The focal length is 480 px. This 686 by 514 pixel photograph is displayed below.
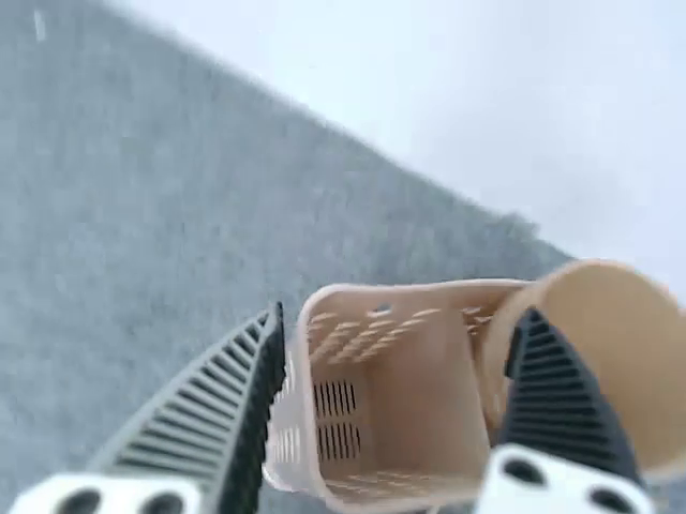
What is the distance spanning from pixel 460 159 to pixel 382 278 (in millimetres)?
111

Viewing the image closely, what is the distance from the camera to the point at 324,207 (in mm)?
345

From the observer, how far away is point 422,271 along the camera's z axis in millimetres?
346

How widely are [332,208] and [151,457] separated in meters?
0.277

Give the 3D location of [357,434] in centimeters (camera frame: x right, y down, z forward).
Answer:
(1.0, 10.6, 29.3)

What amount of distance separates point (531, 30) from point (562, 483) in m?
0.272

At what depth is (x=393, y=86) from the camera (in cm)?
34.3

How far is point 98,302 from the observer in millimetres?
288

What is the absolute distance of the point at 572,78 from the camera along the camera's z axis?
28.8cm

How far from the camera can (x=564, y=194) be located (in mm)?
355

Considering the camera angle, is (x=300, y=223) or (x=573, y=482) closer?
(x=573, y=482)

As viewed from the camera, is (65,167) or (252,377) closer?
(252,377)

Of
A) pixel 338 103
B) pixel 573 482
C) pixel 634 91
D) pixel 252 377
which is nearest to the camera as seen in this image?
pixel 573 482

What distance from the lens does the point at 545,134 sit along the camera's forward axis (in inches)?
12.78

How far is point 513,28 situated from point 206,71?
8.33 inches

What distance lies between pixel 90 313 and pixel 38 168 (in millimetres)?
101

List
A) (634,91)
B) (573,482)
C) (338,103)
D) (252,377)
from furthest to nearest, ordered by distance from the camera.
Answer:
1. (338,103)
2. (634,91)
3. (252,377)
4. (573,482)

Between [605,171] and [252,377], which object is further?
[605,171]

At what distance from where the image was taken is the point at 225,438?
0.085m

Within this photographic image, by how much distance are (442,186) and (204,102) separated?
187 mm

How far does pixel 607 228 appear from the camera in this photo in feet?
1.200

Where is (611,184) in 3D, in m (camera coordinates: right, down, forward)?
(0.187, -0.052, 0.336)

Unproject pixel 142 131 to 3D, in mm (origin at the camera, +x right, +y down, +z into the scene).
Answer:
(-135, -87, 329)
